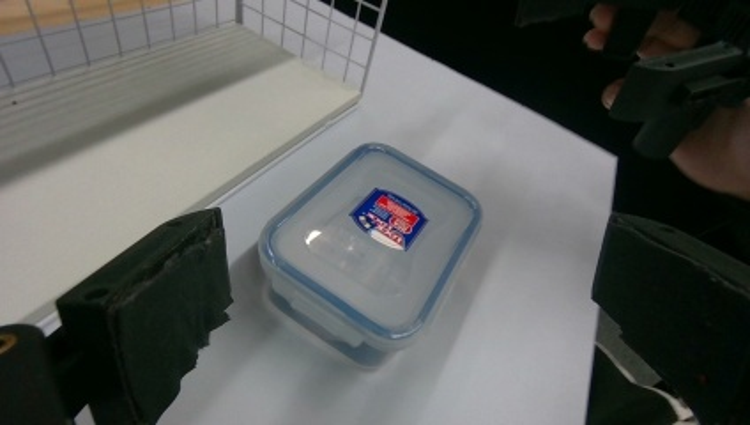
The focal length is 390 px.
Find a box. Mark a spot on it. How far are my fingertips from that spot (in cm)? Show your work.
Where the fingertips would meet: pixel (407, 238), depth ≈ 11.4 cm
Box: pixel (372, 243), depth ≈ 19.9 cm
Forward = object depth - fingertip depth = 19.9 - 11.4 = 8.5 cm
Right of the fingertips ≈ -1.1 cm
Down from the fingertips ≈ 0.8 cm
Straight-line distance = √(forward² + right² + down²) = √(8.5² + (-1.1)² + 0.8²) = 8.6 cm
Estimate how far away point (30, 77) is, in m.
0.265
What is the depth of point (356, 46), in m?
0.448
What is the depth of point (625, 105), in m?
0.148
